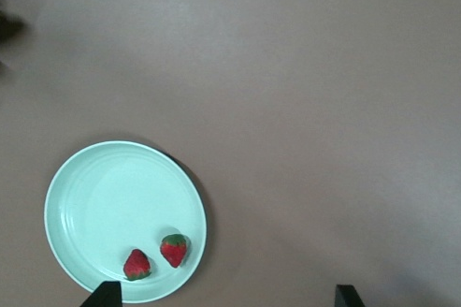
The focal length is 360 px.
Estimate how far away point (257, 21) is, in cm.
39.9
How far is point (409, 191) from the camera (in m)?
0.41
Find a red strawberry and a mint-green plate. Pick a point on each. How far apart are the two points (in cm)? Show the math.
Red strawberry: at (172, 247), depth ≈ 42.4 cm
Mint-green plate: at (119, 196), depth ≈ 44.4 cm
Offset in the image plane ≈ 9.1 cm
Depth offset = 44.4 - 42.4 = 2.0 cm
Distance = √(offset in the image plane² + depth offset²) = √(9.1² + 2.0²) = 9.3 cm
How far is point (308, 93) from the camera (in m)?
0.41
